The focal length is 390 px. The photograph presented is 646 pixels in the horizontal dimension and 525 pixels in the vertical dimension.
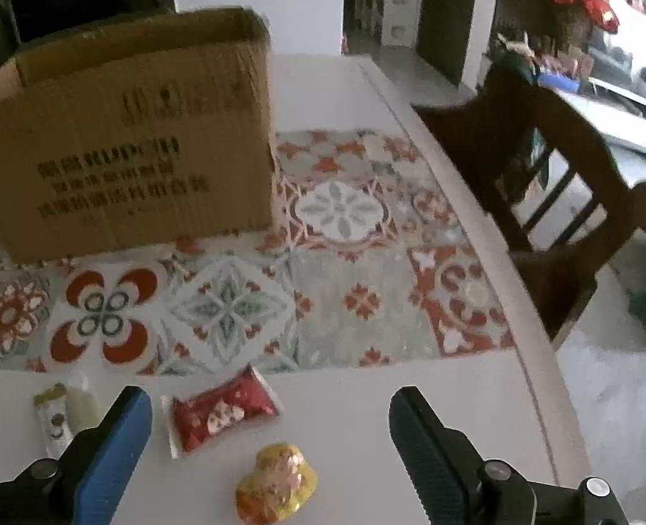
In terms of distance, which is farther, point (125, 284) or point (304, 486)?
point (125, 284)

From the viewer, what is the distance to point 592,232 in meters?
0.348

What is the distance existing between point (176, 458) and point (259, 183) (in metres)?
0.184

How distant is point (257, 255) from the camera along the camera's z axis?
0.923ft

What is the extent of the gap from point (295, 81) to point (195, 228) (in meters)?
0.343

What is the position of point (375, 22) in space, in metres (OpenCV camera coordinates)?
(0.552, -2.197, 3.062)

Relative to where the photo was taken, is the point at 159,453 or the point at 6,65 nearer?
the point at 159,453

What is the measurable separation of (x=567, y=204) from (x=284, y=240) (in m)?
1.844

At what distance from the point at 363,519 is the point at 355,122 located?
399 millimetres

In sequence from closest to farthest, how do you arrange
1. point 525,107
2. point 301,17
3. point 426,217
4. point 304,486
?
point 304,486 → point 426,217 → point 525,107 → point 301,17

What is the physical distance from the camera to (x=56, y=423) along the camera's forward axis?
0.170 metres

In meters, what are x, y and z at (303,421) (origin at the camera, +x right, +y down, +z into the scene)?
(-0.009, 0.087, 0.201)

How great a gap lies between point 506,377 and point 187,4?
55.04 inches

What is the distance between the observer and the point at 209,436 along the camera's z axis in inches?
7.11

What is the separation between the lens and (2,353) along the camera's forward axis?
20.2 cm

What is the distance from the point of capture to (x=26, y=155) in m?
0.190

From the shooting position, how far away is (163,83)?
0.190 m

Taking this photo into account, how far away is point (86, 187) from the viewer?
0.736 ft

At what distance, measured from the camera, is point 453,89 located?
249.4 cm

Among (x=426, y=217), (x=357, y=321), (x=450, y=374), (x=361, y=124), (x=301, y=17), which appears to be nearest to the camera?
(x=450, y=374)

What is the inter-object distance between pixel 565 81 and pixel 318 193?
7.434 ft

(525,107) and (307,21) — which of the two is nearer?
(525,107)

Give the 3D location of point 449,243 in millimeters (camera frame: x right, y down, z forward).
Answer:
(104, -16, 305)
